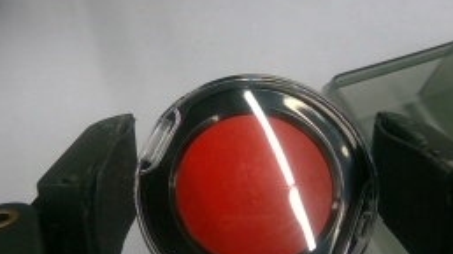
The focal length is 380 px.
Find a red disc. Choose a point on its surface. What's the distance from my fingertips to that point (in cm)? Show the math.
Where the fingertips would meet: pixel (256, 170), depth ≈ 11.2 cm
Red disc: pixel (253, 181), depth ≈ 8.6 cm
Ahead = object depth − fingertip depth = 8.6 − 11.2 = -2.6 cm
Right of the fingertips ≈ -0.3 cm
Down from the fingertips ≈ 0.1 cm
Total distance = √(ahead² + right² + down²) = √((-2.6)² + (-0.3)² + 0.1²) = 2.6 cm
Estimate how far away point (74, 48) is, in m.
0.222
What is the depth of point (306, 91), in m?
0.092
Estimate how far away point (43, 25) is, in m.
0.231
